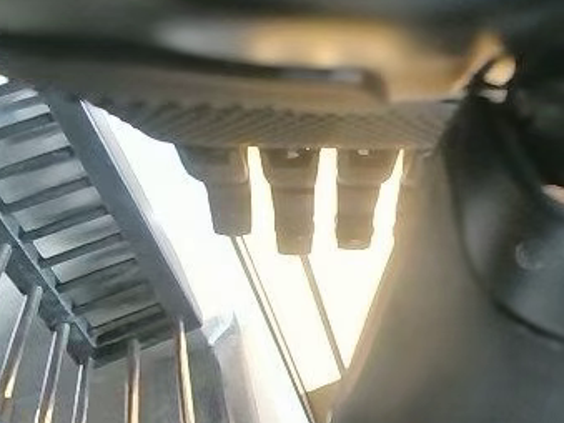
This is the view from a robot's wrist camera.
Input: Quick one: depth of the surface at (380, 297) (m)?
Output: About 0.063 m
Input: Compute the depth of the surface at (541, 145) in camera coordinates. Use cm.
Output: About 5.1 cm
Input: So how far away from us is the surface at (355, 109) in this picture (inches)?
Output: About 2.8 in
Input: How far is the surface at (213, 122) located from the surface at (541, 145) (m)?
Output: About 0.050 m
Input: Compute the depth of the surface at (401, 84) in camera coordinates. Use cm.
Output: About 6.0 cm
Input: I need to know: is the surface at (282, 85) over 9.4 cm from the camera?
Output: No
